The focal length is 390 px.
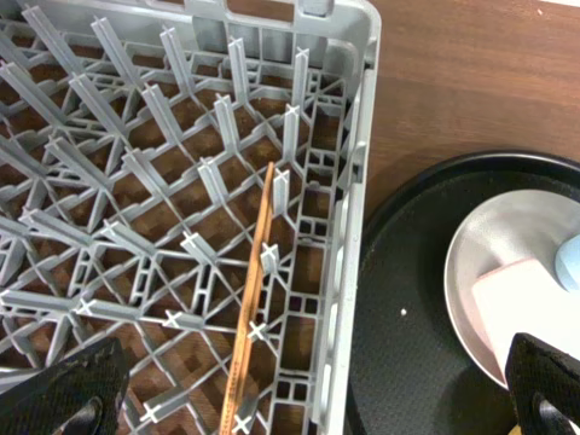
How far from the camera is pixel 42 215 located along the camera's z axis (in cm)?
27.5

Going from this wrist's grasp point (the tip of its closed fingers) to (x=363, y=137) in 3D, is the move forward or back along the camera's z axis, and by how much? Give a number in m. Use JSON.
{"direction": "forward", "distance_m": 0.184}

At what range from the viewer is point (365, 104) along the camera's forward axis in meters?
0.288

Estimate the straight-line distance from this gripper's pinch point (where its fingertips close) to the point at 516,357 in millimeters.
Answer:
47

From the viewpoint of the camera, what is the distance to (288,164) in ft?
1.205

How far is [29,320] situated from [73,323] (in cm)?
3.8

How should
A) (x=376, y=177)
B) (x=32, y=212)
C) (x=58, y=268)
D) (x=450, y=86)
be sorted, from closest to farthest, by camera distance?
(x=32, y=212) < (x=58, y=268) < (x=376, y=177) < (x=450, y=86)

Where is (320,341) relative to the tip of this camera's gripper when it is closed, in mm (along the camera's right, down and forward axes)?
(19, 67, 222)

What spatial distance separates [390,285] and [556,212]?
0.179m

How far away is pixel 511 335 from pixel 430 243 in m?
0.104

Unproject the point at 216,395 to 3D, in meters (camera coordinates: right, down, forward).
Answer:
(-0.058, 0.142, 0.316)

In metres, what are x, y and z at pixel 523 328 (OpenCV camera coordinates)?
(0.178, 0.084, 0.284)

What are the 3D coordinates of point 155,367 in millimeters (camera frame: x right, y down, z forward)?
(-107, 120, 321)

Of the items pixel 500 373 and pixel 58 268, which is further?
pixel 58 268

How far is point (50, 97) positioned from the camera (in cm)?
38.2

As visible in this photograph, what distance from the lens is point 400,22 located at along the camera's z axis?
44.1 cm

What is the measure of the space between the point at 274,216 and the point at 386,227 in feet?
0.336

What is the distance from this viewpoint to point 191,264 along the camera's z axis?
1.120 ft

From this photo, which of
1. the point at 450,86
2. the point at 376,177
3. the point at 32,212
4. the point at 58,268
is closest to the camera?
the point at 32,212

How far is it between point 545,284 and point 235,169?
279mm

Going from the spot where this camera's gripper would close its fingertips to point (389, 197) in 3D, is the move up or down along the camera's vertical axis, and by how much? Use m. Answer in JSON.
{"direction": "up", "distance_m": 0.052}

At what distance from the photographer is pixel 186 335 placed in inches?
12.82

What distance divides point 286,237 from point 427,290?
0.134 meters

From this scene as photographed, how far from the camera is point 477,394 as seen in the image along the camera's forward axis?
318 millimetres

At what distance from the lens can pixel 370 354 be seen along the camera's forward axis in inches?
12.87

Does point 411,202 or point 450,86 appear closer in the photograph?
point 411,202

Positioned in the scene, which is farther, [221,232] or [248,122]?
[248,122]
